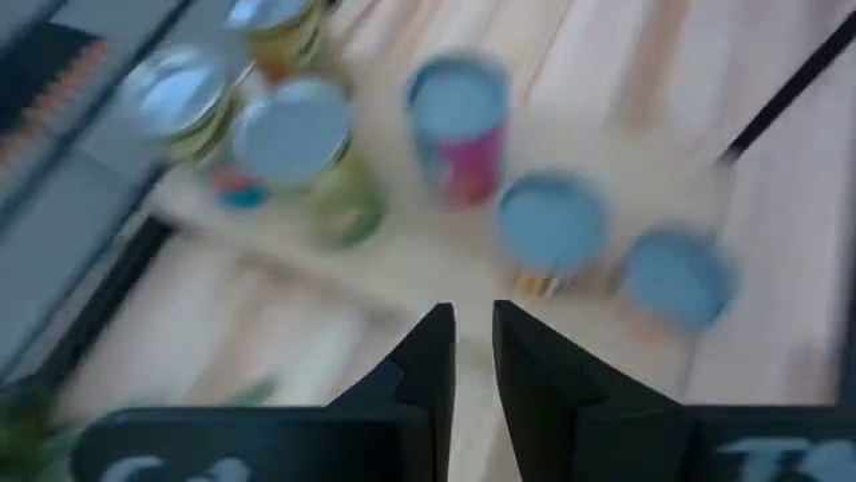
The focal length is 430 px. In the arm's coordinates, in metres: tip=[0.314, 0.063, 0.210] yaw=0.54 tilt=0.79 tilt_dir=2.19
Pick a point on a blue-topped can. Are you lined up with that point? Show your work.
Blue-topped can: at (678, 283)
Going straight down, the gripper lands at: (475, 402)
Offset right in the image ≈ 0.122 m
Offset up in the image ≈ 0.058 m
Image right, in the arm's axes = (cos(yaw), sin(yaw)) = (cos(0.54), sin(0.54)) = (0.858, 0.514)
Image up, in the arm's axes = (-sin(yaw), cos(yaw)) = (-0.514, 0.858)
Move = offset right · image right + offset up · image up = 0.122 · (0.858, 0.514) + 0.058 · (-0.514, 0.858) = (0.075, 0.112) m
Target = tip + move = (0.314, 0.063) + (0.075, 0.112) = (0.389, 0.175) m
Distance to move = √(0.075² + 0.112²) = 0.135 m
Lined up (within 0.02 m)? 0.135 ≥ 0.02, so no
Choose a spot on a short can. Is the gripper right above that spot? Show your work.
Short can: at (551, 222)
Going straight down, the gripper lands at: (475, 402)
Offset right in the image ≈ 0.048 m
Offset up in the image ≈ 0.089 m
Image right, in the arm's axes = (cos(yaw), sin(yaw)) = (cos(0.54), sin(0.54)) = (0.858, 0.514)
Image up, in the arm's axes = (-sin(yaw), cos(yaw)) = (-0.514, 0.858)
Move = offset right · image right + offset up · image up = 0.048 · (0.858, 0.514) + 0.089 · (-0.514, 0.858) = (-0.005, 0.101) m
Target = tip + move = (0.314, 0.063) + (-0.005, 0.101) = (0.309, 0.164) m
Distance to move = √((-0.005)² + 0.101²) = 0.101 m
Lined up (within 0.02 m)? 0.101 ≥ 0.02, so no
